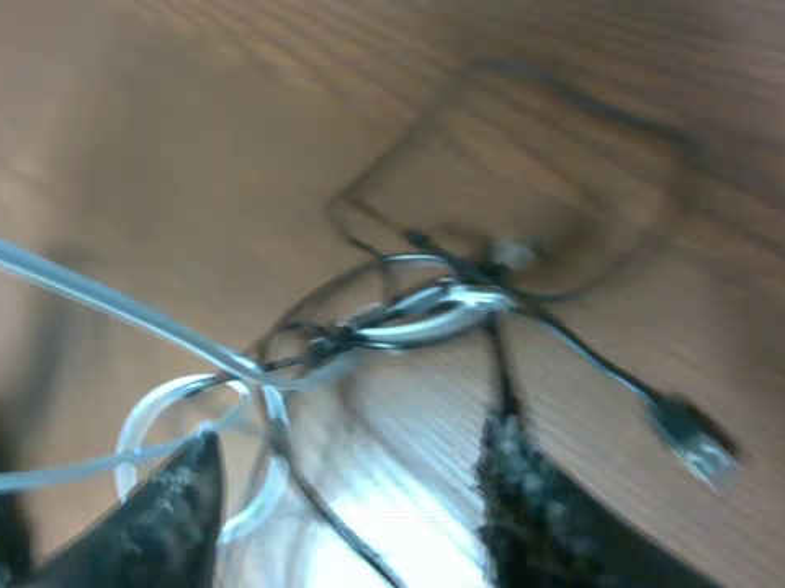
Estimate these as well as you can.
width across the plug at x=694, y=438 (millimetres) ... 17
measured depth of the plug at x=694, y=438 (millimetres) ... 196
